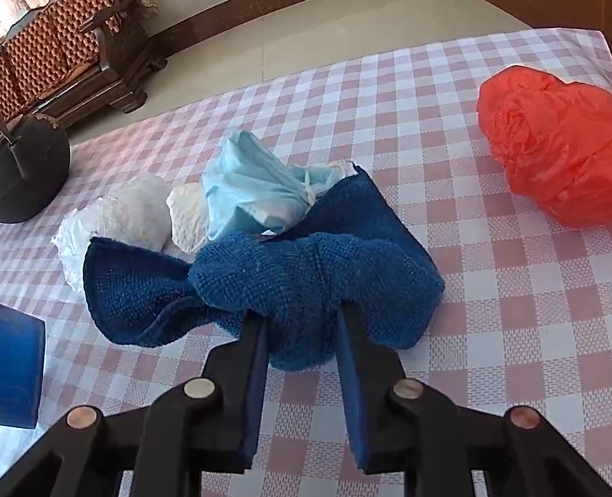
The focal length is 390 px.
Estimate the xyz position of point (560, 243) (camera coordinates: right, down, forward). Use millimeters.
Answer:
(112, 0, 145)

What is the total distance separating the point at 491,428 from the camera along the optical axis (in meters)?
0.069

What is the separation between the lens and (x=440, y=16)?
137.3cm

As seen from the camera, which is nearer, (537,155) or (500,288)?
(537,155)

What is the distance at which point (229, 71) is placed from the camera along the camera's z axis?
5.547ft

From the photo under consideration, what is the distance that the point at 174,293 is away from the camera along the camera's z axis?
4.66 inches

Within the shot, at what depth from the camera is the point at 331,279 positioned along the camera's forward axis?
12.2 cm

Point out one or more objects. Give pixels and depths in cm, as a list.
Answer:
- blue cloth [295, 278]: 11.8 cm
- table [580, 347]: 11.6 cm
- carved sofa [68, 56]: 194.7 cm

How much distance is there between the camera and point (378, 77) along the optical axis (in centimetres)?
28.2

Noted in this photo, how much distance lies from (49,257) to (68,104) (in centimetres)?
196.7

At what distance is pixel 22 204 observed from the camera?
0.343 meters

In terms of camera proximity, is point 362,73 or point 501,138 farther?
point 362,73

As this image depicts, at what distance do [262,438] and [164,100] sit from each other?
6.258 ft

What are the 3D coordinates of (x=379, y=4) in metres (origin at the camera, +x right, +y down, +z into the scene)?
(0.382, -1.227, 1.670)

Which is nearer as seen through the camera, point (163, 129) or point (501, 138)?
point (501, 138)

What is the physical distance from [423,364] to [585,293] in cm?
7.3

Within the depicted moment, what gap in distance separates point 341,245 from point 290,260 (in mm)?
17

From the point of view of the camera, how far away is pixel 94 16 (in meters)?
1.490
